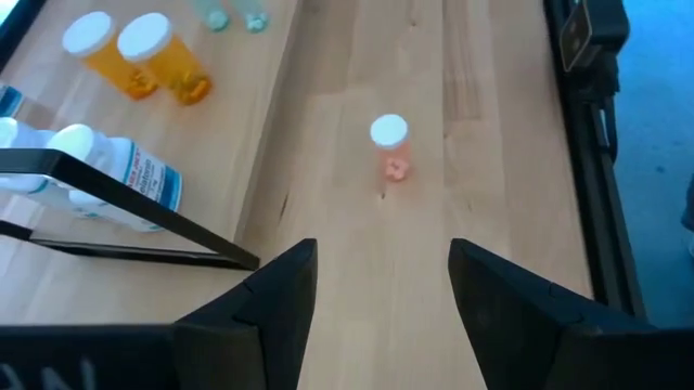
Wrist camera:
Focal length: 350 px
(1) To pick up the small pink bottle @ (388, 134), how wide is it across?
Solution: 0.023 metres
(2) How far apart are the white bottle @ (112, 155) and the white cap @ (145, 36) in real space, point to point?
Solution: 0.112 metres
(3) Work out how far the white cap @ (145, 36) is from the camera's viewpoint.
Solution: 0.272 metres
